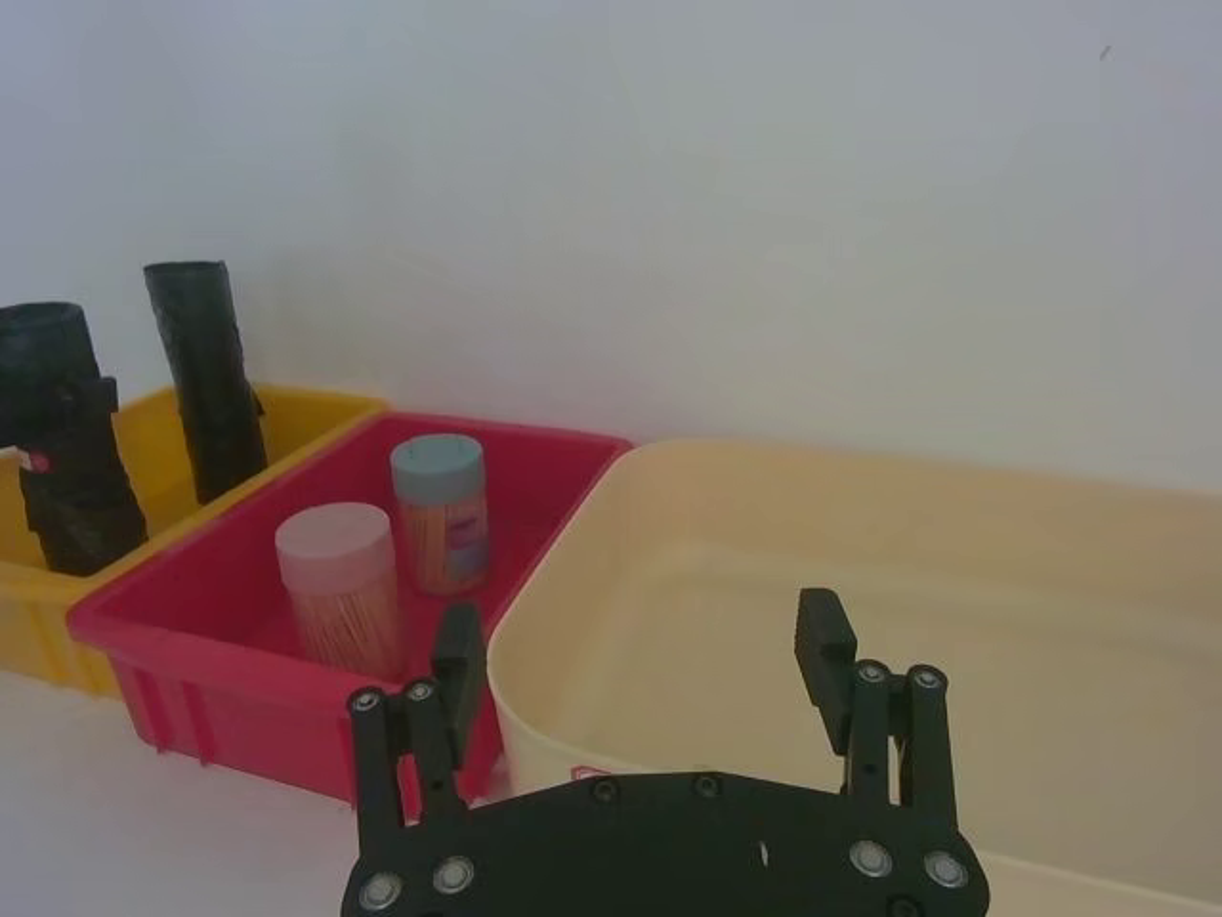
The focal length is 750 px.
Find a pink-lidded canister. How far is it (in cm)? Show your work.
Pixel: (337, 545)
Endpoints: (292, 600), (396, 587)
Size in pixels = sqrt((396 - 292)^2 + (600 - 587)^2) = 105 px
Real size ≈ 4.4 cm
Depth = focal length * real size / size in pixels = 750 * 4.4 / 105 = 31.4 cm
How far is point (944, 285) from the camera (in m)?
0.380
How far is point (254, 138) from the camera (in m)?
0.473
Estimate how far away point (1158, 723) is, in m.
0.335
